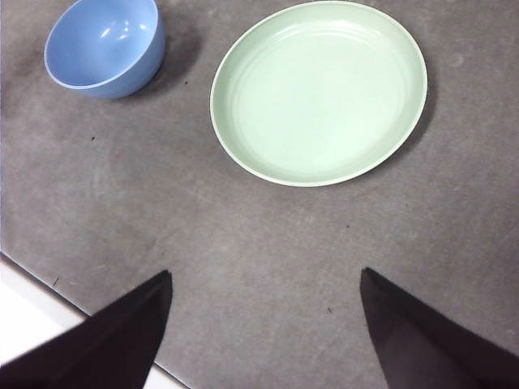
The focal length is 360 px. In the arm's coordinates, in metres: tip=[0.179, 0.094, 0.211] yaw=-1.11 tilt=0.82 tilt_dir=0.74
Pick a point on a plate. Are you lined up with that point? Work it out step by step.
Plate: pixel (318, 91)
Where the gripper would land if lowered vertically: (330, 324)
Error right in the picture ≈ 0.002 m
Error up in the picture ≈ 0.219 m
Picture right, in the arm's axes = (cos(yaw), sin(yaw)) = (cos(-1.11), sin(-1.11)) = (0.445, -0.896)
Picture up, in the arm's axes = (-sin(yaw), cos(yaw)) = (0.896, 0.445)
Move = error right × picture right + error up × picture up = 0.002 × (0.445, -0.896) + 0.219 × (0.896, 0.445) = (0.197, 0.096) m
Target = tip + move = (0.179, 0.094) + (0.197, 0.096) = (0.376, 0.190) m
Length of the move = √(0.197² + 0.096²) = 0.219 m
Lined up (within 0.02 m)? 0.219 ≥ 0.02, so no
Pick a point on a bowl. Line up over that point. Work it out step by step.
Bowl: pixel (106, 45)
Where the gripper would land if lowered vertically: (330, 324)
Error right in the picture ≈ -0.250 m
Error up in the picture ≈ 0.320 m
Picture right, in the arm's axes = (cos(yaw), sin(yaw)) = (cos(-1.11), sin(-1.11)) = (0.445, -0.896)
Picture up, in the arm's axes = (-sin(yaw), cos(yaw)) = (0.896, 0.445)
Move = error right × picture right + error up × picture up = -0.250 × (0.445, -0.896) + 0.320 × (0.896, 0.445) = (0.175, 0.366) m
Target = tip + move = (0.179, 0.094) + (0.175, 0.366) = (0.354, 0.460) m
Length of the move = √(0.175² + 0.366²) = 0.406 m
Lined up before the move (within 0.02 m)? 0.406 ≥ 0.02, so no
